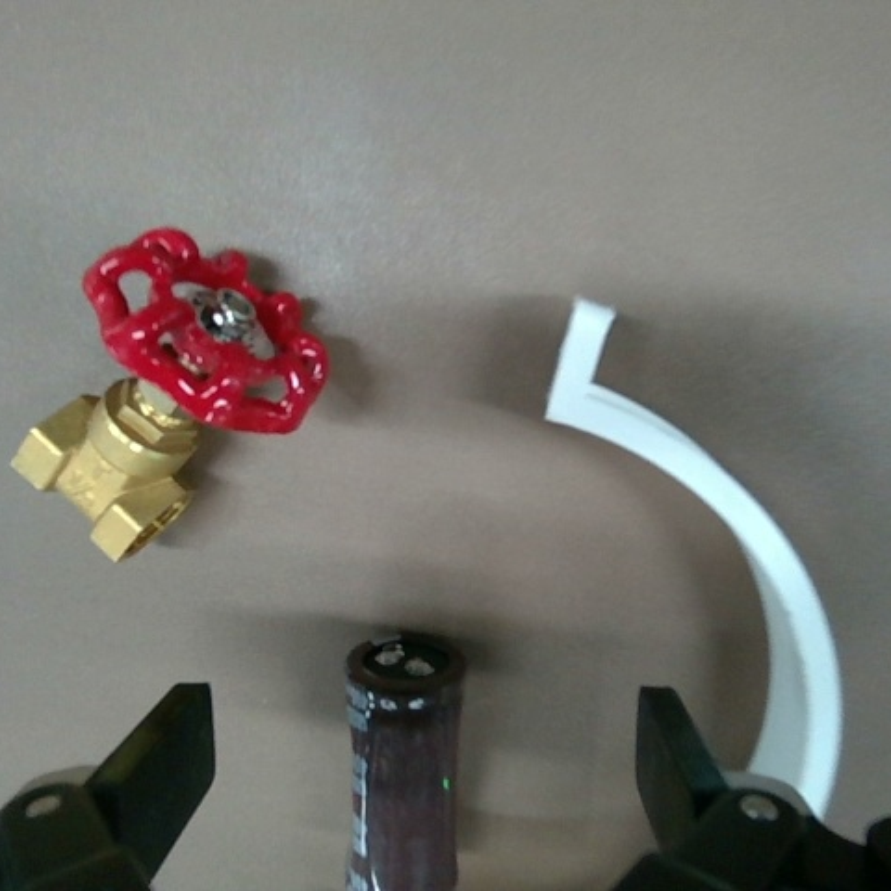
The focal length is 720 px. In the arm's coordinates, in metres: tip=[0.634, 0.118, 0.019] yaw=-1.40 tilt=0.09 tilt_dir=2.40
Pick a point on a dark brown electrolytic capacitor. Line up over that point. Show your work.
Dark brown electrolytic capacitor: pixel (405, 761)
Going straight down, the gripper lands at: (426, 718)
Offset right in the picture ≈ -0.005 m
Offset up in the picture ≈ -0.012 m
Picture right, in the arm's axes = (cos(yaw), sin(yaw)) = (cos(-1.40), sin(-1.40)) = (0.170, -0.985)
Picture up, in the arm's axes = (-sin(yaw), cos(yaw)) = (0.985, 0.170)
Move = offset right × picture right + offset up × picture up = -0.005 × (0.170, -0.985) + (-0.012) × (0.985, 0.170) = (-0.013, 0.003) m
Goal = tip + move = (0.634, 0.118) + (-0.013, 0.003) = (0.621, 0.121) m
Length of the move = √((-0.013)² + 0.003²) = 0.013 m
Lined up before the move (within 0.02 m)? 0.013 < 0.02, so yes
